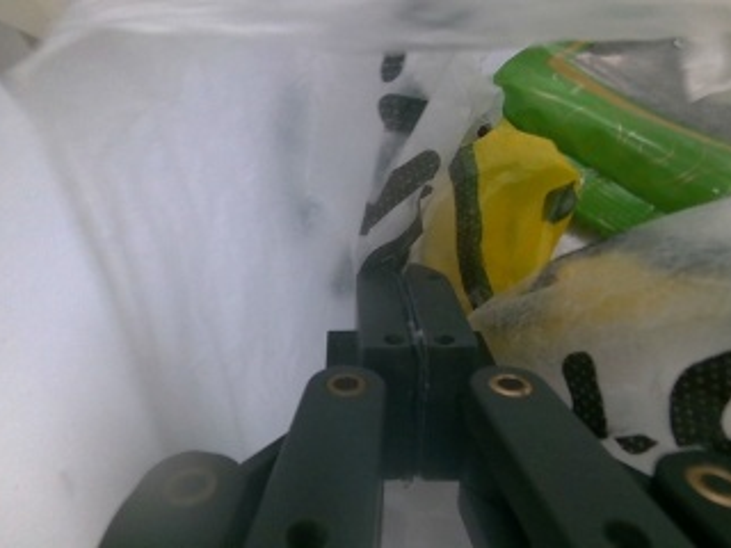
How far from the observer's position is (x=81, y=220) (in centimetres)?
15.5

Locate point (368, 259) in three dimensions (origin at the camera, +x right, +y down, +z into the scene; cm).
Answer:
(0.1, -0.4, 11.9)

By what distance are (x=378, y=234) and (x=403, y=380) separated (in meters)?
0.049

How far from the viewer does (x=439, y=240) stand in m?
0.113

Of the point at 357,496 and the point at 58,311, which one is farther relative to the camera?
the point at 58,311

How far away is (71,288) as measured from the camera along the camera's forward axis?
0.460 ft

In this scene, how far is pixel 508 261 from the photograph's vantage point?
105 mm

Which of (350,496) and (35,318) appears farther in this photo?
(35,318)

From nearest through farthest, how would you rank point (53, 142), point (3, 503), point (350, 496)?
point (350, 496) → point (3, 503) → point (53, 142)

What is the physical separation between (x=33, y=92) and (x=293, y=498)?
214 mm

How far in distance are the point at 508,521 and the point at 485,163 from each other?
0.072 m

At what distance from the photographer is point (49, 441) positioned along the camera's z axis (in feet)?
0.383

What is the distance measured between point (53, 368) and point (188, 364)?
1.42 inches

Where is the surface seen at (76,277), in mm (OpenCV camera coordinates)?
(-84, 1, 142)

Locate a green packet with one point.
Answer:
[647,126]

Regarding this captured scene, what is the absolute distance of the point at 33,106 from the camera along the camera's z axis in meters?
0.190

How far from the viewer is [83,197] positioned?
6.31 inches

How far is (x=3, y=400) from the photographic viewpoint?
0.124m
